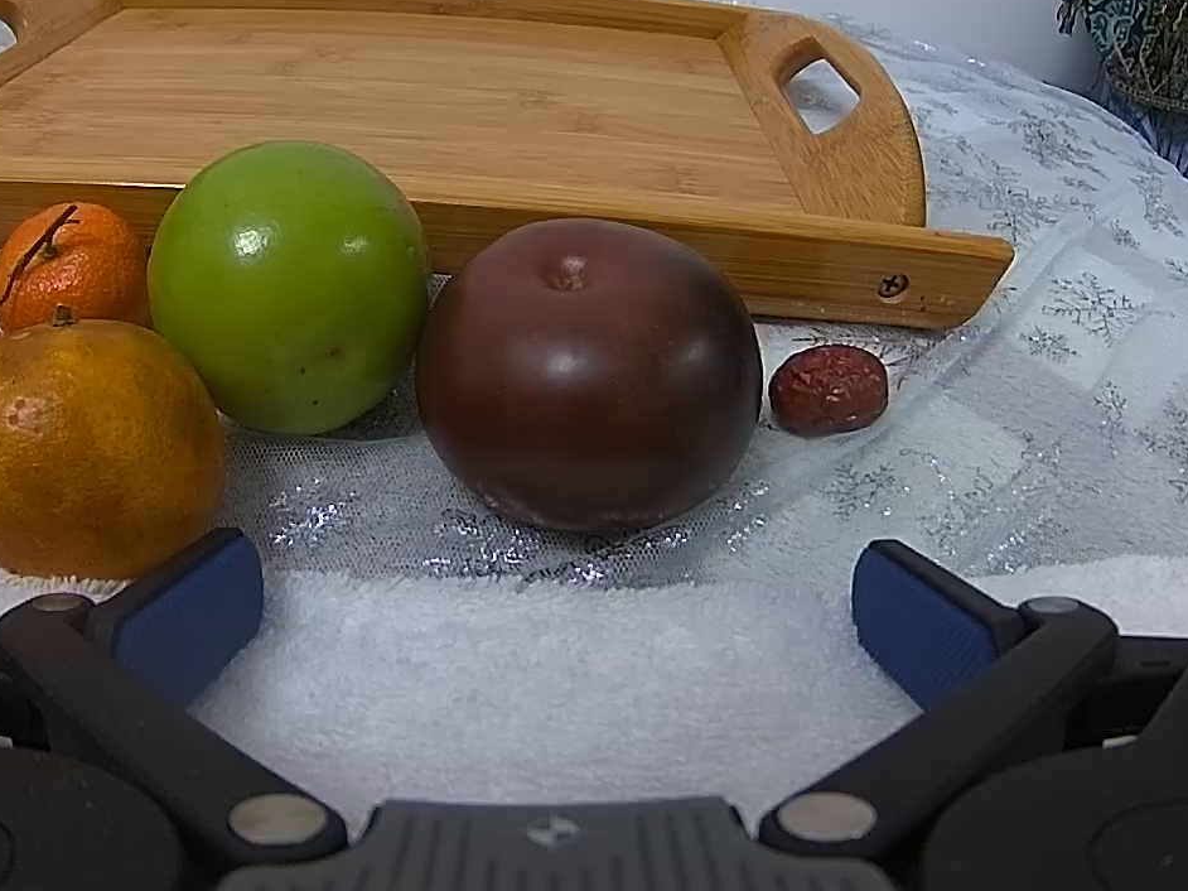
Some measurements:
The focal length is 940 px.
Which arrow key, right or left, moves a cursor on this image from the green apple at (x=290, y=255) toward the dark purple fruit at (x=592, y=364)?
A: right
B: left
A
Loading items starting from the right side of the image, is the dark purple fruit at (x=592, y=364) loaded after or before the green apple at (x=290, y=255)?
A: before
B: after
A
